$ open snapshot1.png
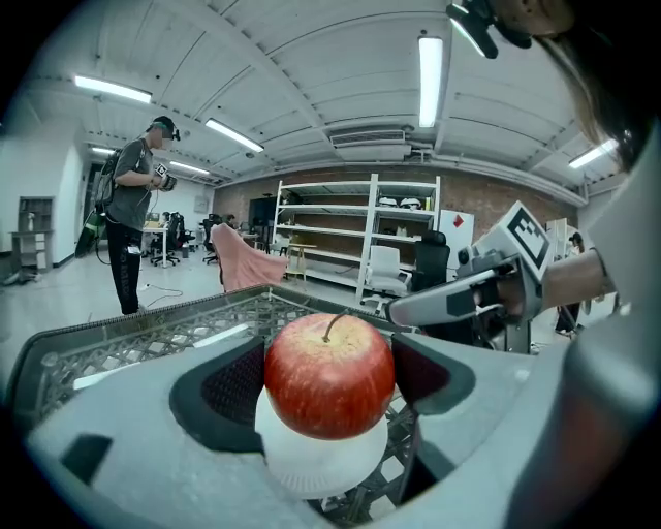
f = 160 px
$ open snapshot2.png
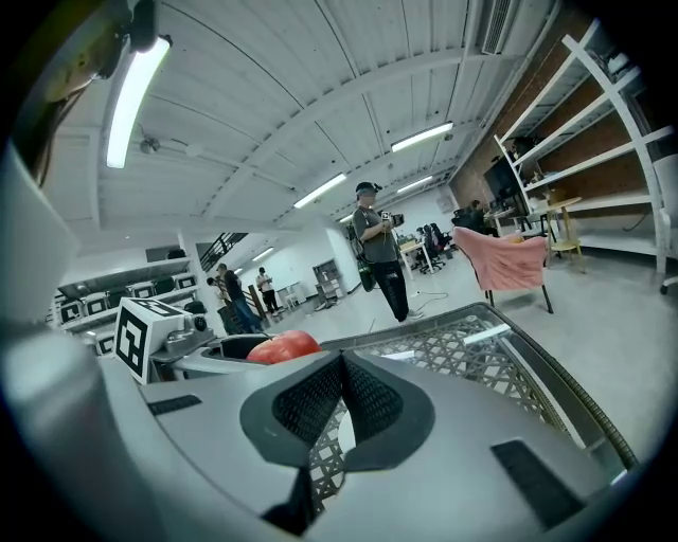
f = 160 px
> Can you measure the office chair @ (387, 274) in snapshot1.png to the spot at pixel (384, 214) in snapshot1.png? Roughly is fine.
about 1.1 meters
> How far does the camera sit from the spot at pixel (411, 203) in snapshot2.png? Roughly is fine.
about 5.4 meters
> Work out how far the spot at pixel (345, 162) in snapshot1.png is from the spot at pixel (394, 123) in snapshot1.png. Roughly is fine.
about 1.3 meters
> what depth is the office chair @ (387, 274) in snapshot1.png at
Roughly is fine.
about 2.3 meters
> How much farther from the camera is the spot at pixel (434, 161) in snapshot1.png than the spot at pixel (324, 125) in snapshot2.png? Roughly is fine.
0.4 meters
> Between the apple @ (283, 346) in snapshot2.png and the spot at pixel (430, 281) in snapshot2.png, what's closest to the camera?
the apple @ (283, 346) in snapshot2.png
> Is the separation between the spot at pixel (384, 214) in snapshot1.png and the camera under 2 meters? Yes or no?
no
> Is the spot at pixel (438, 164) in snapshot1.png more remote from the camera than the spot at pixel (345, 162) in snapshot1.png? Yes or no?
no
